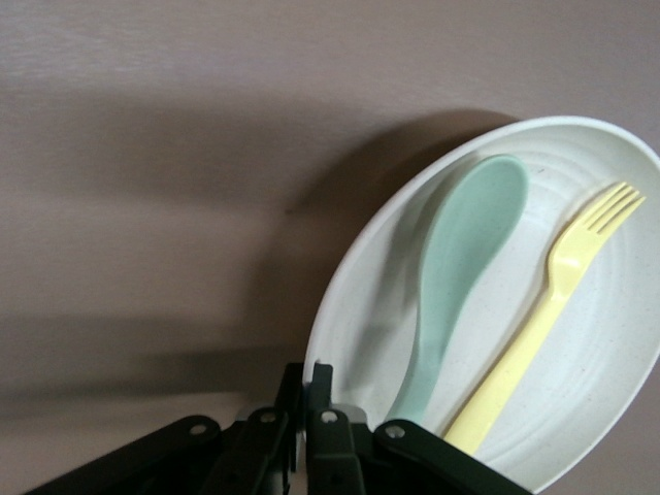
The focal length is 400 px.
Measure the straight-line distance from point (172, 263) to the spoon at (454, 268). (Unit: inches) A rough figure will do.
4in
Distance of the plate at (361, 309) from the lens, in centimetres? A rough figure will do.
16cm
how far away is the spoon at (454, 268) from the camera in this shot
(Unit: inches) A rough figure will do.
6in
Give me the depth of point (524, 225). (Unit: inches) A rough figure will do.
7in
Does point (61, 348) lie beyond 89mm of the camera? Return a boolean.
true
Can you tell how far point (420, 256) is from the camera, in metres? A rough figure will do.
0.15m
